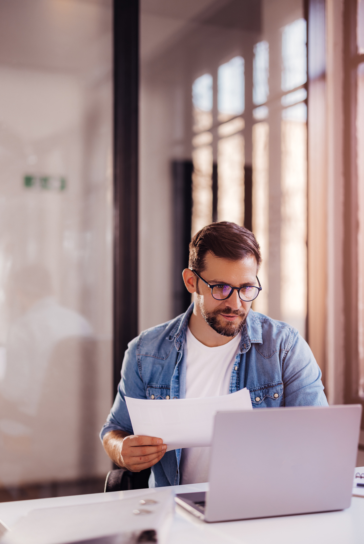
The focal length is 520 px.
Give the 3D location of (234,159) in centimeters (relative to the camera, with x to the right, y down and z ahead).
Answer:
(31, -66, 301)

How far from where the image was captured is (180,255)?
2893mm

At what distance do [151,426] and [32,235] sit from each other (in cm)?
161

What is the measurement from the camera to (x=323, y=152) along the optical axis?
312cm

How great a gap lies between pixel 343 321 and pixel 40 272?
1741 millimetres

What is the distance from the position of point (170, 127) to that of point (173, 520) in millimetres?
2240

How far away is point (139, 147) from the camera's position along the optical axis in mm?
2842

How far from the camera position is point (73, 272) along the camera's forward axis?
2711mm

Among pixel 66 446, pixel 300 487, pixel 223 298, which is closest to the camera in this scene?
pixel 300 487

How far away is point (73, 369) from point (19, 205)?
2.91ft

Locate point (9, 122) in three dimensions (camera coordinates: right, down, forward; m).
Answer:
(-0.87, -0.75, 2.60)

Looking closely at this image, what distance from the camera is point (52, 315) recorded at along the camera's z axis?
266cm

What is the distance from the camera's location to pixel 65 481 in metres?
2.67

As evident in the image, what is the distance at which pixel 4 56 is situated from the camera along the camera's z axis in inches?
103

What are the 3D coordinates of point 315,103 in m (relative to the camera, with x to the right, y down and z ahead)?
(0.80, -1.01, 3.09)

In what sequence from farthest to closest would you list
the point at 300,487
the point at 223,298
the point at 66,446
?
1. the point at 66,446
2. the point at 223,298
3. the point at 300,487

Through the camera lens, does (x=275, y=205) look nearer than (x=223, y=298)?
No

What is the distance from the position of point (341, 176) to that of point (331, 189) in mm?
98

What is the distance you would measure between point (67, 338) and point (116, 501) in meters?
1.64

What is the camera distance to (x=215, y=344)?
5.78ft

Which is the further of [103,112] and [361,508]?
[103,112]

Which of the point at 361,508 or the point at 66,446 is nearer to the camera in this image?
the point at 361,508

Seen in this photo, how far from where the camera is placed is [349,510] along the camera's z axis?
1165 mm
